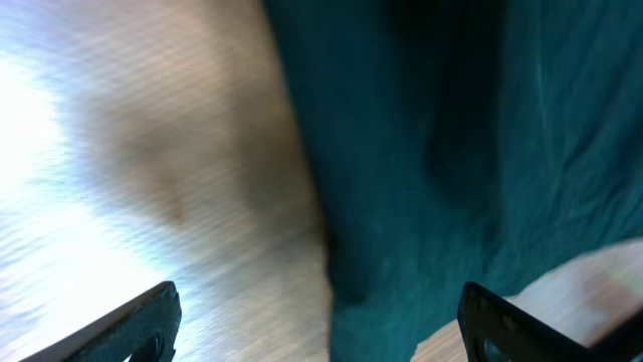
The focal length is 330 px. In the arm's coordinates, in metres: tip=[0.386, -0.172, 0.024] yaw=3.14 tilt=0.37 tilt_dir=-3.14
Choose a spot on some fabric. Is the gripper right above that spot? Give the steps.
Fabric: pixel (467, 100)
Spot straight below the gripper: (285, 231)
Gap right in the picture ≈ 0.079 m
Gap up in the picture ≈ 0.044 m
Picture right, in the arm's axes = (cos(yaw), sin(yaw)) = (cos(3.14), sin(3.14)) = (-1.000, 0.002)
Picture up, in the arm's axes = (-sin(yaw), cos(yaw)) = (-0.002, -1.000)
Move = gap right × picture right + gap up × picture up = 0.079 × (-1.000, 0.002) + 0.044 × (-0.002, -1.000) = (-0.079, -0.044) m
Goal = tip + move = (0.386, -0.172) + (-0.079, -0.044) = (0.307, -0.216) m
Length of the move = √((-0.079)² + (-0.044)²) = 0.090 m
Lined up (within 0.02 m)? 0.090 ≥ 0.02, so no
